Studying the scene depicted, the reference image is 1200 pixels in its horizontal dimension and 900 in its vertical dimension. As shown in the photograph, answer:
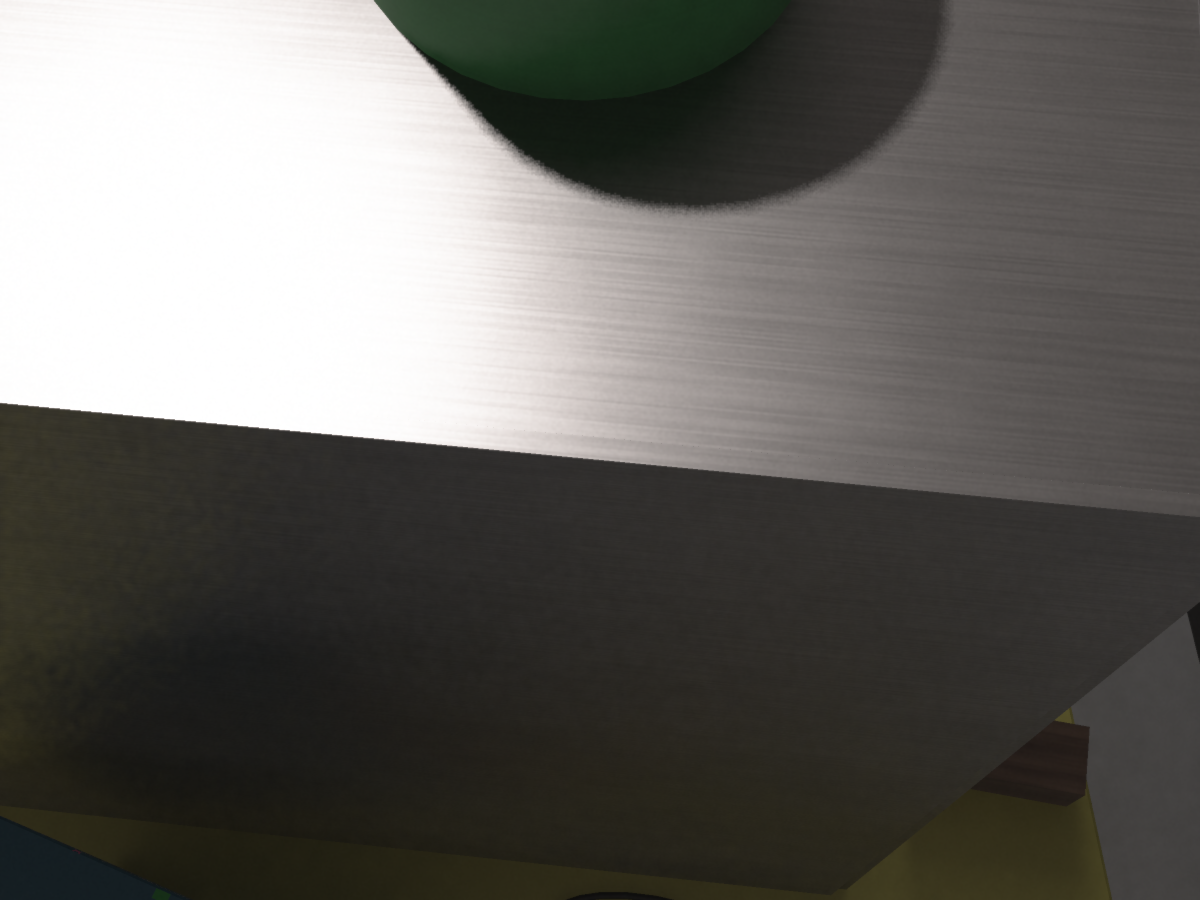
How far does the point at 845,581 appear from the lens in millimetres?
299

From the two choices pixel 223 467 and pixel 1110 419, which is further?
pixel 223 467

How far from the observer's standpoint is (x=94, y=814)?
76.1 centimetres

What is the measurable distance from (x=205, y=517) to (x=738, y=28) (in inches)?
5.47

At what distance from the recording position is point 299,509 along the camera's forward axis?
11.58 inches

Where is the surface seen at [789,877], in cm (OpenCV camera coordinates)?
(8.7, 19.6, 70.5)

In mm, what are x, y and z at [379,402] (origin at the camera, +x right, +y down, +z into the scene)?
(-37, -8, 258)

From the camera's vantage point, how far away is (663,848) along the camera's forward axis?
2.171 feet

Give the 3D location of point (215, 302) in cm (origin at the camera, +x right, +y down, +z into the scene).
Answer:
(-6.6, -2.5, 26.6)

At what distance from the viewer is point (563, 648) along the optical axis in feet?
1.211

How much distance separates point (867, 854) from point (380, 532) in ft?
1.241

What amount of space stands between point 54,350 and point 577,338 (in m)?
0.089

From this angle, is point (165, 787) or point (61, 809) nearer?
point (165, 787)

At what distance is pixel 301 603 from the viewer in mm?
356

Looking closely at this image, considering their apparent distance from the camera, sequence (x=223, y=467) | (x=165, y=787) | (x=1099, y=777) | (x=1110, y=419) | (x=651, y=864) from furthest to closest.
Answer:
(x=1099, y=777), (x=651, y=864), (x=165, y=787), (x=223, y=467), (x=1110, y=419)

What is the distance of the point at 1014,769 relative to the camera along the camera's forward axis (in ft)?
2.423

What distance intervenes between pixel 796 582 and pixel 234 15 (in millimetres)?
153

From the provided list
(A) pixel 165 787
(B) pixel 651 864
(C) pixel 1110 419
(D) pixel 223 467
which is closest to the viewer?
(C) pixel 1110 419

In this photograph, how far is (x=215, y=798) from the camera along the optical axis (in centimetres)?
66.5

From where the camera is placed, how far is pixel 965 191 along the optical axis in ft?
0.896

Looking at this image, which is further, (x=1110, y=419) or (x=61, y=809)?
(x=61, y=809)

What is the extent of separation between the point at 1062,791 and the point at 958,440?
53.3cm

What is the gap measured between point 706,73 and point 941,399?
0.076m
